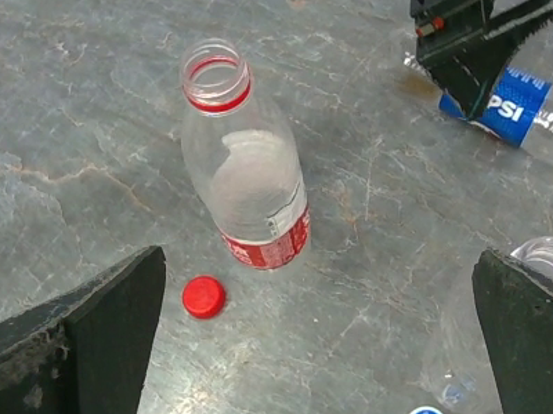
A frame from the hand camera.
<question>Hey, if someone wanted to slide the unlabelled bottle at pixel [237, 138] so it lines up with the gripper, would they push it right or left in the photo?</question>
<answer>right</answer>
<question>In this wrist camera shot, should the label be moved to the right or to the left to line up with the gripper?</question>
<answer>right</answer>
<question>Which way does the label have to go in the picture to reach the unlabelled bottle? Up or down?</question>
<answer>up</answer>
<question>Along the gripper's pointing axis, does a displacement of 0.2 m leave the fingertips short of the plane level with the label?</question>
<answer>No</answer>
